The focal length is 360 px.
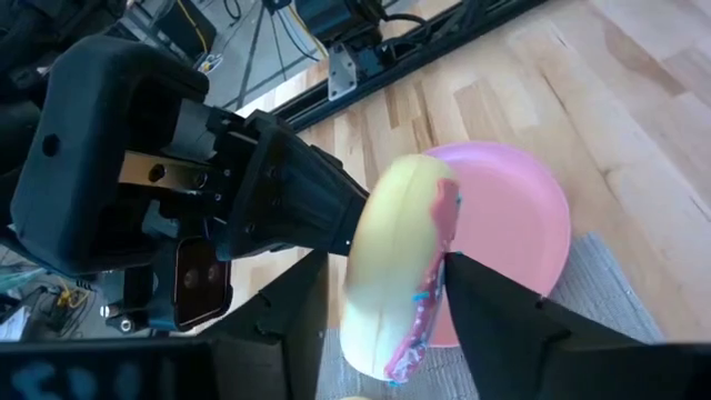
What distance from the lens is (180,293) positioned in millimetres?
158

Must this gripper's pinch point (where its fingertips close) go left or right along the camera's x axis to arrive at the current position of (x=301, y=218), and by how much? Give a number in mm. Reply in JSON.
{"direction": "left", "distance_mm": 35}

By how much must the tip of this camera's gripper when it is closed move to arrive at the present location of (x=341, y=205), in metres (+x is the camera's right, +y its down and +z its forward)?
(-0.017, -0.018, 0.042)

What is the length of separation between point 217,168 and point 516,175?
26.3 cm

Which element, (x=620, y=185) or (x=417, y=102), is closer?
(x=620, y=185)

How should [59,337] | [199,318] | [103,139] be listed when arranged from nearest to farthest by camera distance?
[103,139] < [199,318] < [59,337]

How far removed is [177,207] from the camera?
0.133 meters

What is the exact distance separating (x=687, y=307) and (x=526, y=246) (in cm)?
10.2

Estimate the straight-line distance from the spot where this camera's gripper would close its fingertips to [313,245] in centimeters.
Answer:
5.2

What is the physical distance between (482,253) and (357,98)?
0.328 metres

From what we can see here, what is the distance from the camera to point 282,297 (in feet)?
0.241

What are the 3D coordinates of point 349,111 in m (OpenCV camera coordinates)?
(-0.014, -0.139, 0.545)

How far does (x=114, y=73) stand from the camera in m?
0.089

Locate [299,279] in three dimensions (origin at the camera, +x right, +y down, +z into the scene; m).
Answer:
(-0.014, 0.017, 0.082)

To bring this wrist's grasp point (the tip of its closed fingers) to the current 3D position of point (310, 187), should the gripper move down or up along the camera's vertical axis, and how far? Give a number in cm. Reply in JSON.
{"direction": "up", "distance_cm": 2.6}

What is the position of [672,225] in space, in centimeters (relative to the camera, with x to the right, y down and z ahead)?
(22.4, 1.6, 25.3)

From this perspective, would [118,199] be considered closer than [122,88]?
No

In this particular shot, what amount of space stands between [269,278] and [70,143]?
0.371 m

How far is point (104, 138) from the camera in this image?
0.090 metres

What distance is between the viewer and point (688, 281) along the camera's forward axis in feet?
0.763

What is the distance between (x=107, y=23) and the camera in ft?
0.590

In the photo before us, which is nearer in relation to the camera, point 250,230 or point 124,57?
point 124,57

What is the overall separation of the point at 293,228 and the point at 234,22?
14.418 ft

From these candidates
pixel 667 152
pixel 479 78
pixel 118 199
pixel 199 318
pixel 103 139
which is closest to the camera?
pixel 103 139

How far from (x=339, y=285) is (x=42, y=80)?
293 mm

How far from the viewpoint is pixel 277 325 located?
0.204 feet

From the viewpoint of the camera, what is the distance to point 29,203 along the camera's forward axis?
0.307 ft
